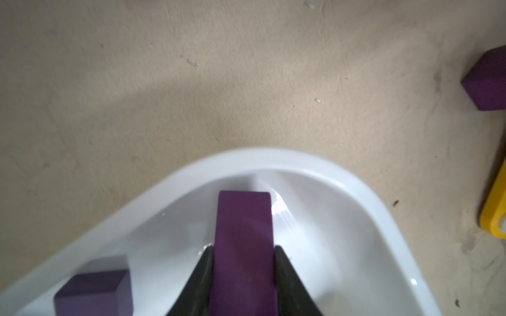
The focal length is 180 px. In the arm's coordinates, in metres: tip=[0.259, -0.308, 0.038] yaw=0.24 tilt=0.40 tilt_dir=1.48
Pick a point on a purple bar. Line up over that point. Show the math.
Purple bar: at (243, 286)
Spot straight below the gripper: (244, 253)
Offset right in the image ≈ -0.003 m
Offset up in the image ≈ -0.001 m
Image right, in the arm's axes = (cos(yaw), sin(yaw)) = (cos(0.24), sin(0.24)) = (0.971, 0.238)
Image up, in the arm's axes = (-sin(yaw), cos(yaw)) = (-0.238, 0.971)
Move = offset right · image right + offset up · image up = -0.003 · (0.971, 0.238) + (-0.001) · (-0.238, 0.971) = (-0.003, -0.002) m
Goal = tip + move = (0.259, -0.308) + (-0.003, -0.002) = (0.256, -0.310) m
Length of the move = √((-0.003)² + (-0.002)²) = 0.004 m
Lined up before moving (within 0.02 m)? 0.004 < 0.02, so yes
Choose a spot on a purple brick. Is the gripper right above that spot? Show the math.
Purple brick: at (97, 294)
Spot straight below the gripper: (244, 253)
Offset right in the image ≈ -0.078 m
Offset up in the image ≈ -0.018 m
Image right, in the arm's axes = (cos(yaw), sin(yaw)) = (cos(0.24), sin(0.24)) = (0.971, 0.238)
Image up, in the arm's axes = (-sin(yaw), cos(yaw)) = (-0.238, 0.971)
Move = offset right · image right + offset up · image up = -0.078 · (0.971, 0.238) + (-0.018) · (-0.238, 0.971) = (-0.071, -0.036) m
Goal = tip + move = (0.259, -0.308) + (-0.071, -0.036) = (0.188, -0.344) m
Length of the move = √((-0.071)² + (-0.036)²) = 0.080 m
Lined up (within 0.02 m)? 0.080 ≥ 0.02, so no
